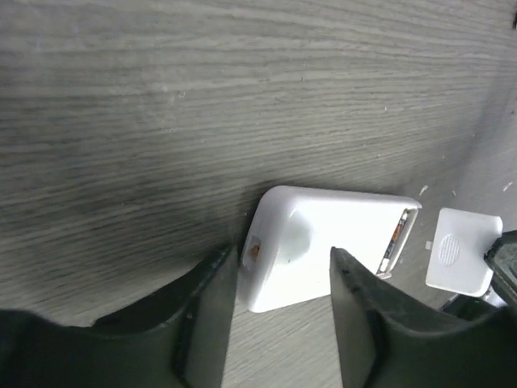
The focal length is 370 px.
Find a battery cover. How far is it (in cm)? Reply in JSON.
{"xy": [462, 251], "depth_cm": 21.1}
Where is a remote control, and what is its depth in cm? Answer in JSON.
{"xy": [313, 232], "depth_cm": 16.4}
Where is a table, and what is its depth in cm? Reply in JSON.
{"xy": [96, 128], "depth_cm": 9.7}
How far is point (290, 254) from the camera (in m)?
0.158
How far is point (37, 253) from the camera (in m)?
0.100
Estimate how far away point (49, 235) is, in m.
0.100
